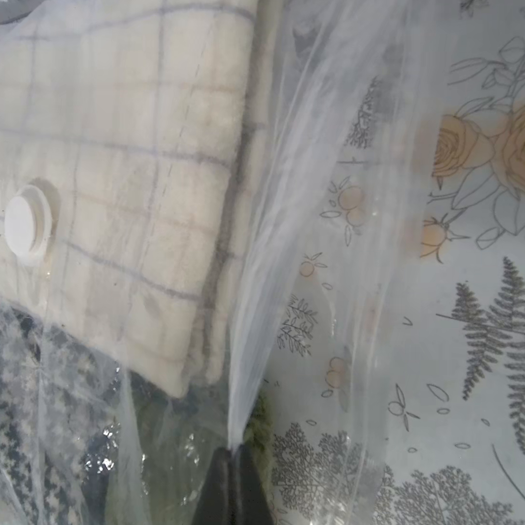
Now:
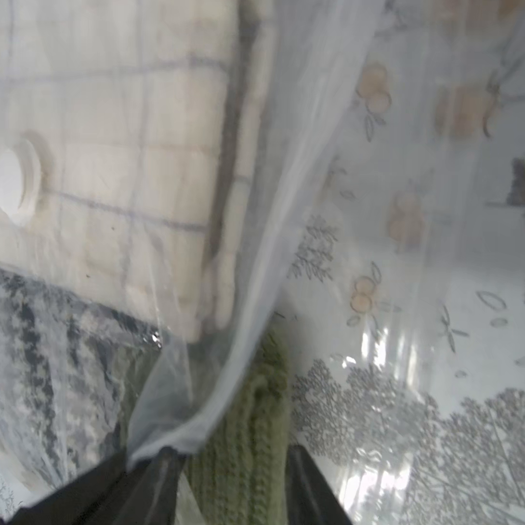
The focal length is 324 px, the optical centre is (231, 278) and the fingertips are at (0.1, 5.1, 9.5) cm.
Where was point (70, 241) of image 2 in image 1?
[73, 288]
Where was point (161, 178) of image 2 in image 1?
[164, 249]
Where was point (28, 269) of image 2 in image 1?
[27, 307]
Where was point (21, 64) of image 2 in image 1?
[39, 120]
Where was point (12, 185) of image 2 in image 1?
[23, 229]
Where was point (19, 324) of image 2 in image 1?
[10, 357]
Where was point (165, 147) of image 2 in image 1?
[170, 222]
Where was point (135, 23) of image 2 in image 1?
[153, 113]
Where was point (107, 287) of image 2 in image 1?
[104, 337]
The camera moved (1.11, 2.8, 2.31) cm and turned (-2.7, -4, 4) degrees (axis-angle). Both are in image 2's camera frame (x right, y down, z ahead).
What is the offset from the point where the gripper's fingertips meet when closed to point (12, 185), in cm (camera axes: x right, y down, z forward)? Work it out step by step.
Same point in image 1: (23, 229)
Lens distortion: small, but non-square pixels can throw off triangulation
Depth by eye ~ 20.4 cm
Right of the camera ~ -13.8 cm
Down from the camera ~ -5.5 cm
Offset = (right, down, depth) - fingertips = (-13.8, -5.5, 20.4) - (0.1, 5.1, 9.5) = (-13.9, -10.6, 10.9) cm
Between the fingers? no
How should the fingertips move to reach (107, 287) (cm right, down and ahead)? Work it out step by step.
Same point in image 1: (104, 337)
Lens distortion: small, but non-square pixels can throw off triangulation
Depth by eye ~ 17.3 cm
Right of the camera = (x - centre x) * depth / focal length = (107 - 231) * 17.3 / 324 = -6.6 cm
Down from the camera = (y - centre y) * depth / focal length = (287 - 278) * 17.3 / 324 = 0.5 cm
Offset = (right, down, depth) - fingertips = (-6.6, 0.5, 17.3) - (0.1, 5.1, 9.5) = (-6.7, -4.6, 7.8) cm
Between the fingers? no
